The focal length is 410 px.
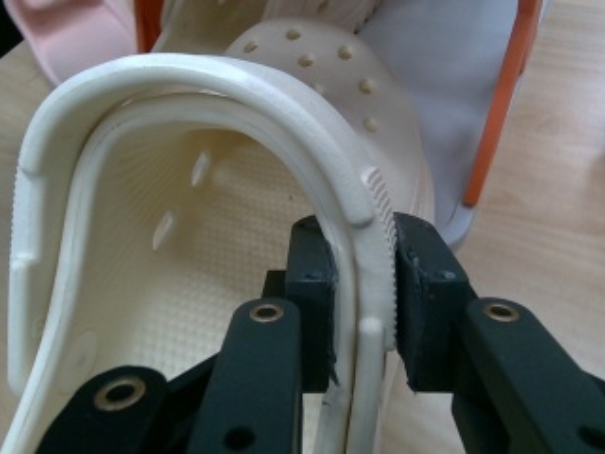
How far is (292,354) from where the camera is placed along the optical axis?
61 millimetres

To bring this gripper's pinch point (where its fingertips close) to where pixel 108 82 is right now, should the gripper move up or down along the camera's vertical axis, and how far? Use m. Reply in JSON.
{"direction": "up", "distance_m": 0.037}

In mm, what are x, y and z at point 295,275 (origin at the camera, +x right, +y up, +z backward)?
(-1, -9, -79)

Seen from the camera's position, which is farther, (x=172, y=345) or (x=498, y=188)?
(x=498, y=188)

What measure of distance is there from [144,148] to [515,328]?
10.6 cm

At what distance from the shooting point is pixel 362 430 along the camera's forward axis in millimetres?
85

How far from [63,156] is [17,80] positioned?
1.305 feet

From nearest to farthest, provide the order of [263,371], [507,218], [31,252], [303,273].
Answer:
[263,371] < [303,273] < [31,252] < [507,218]

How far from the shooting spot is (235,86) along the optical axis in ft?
0.27

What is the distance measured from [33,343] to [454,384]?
0.347ft

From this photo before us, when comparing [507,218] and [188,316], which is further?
[507,218]

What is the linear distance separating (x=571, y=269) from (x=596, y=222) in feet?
0.10

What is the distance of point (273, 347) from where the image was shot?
0.06 meters

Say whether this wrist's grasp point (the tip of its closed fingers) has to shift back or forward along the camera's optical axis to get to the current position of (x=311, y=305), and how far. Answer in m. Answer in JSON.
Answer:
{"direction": "back", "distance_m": 0.035}

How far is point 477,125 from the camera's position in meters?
0.24

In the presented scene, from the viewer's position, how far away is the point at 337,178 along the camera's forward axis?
82 mm

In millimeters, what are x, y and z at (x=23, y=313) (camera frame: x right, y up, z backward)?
(-69, -21, -106)

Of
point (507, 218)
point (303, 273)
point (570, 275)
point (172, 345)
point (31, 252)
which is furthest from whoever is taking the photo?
point (507, 218)

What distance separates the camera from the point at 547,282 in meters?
0.19

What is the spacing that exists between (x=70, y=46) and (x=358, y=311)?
38.8 centimetres

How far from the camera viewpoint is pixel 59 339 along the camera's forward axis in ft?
0.37

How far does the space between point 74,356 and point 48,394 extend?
0.01 metres

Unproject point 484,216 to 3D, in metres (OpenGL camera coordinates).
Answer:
(0.101, 0.006, -0.220)

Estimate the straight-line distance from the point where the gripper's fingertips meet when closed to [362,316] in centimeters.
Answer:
2.9

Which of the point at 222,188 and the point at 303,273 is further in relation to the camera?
the point at 222,188

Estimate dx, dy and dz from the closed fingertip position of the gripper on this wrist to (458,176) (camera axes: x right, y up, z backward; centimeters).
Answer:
(7.2, 3.4, -11.3)

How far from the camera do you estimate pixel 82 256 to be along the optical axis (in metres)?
0.11
